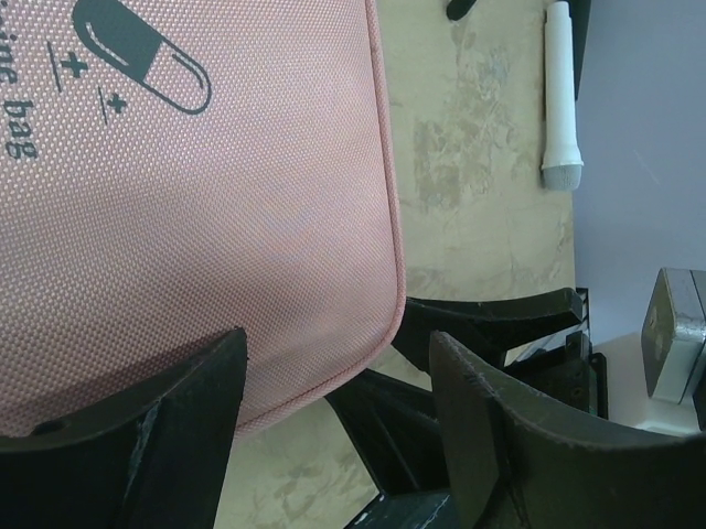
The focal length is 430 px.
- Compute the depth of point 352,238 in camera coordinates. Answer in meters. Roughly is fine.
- In camera coordinates, point 352,238 has a depth of 0.18 meters.
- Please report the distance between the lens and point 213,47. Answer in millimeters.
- The distance from the camera to point 213,47 is 134 millimeters.
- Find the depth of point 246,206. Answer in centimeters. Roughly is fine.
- The range from the camera to point 246,206 is 14 centimeters.
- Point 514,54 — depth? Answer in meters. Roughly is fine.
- Measured from the camera, point 514,54 is 0.49 meters away.
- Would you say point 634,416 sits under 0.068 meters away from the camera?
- no
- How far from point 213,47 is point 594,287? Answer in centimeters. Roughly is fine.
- The distance from point 594,287 to point 213,47 is 72 centimeters.
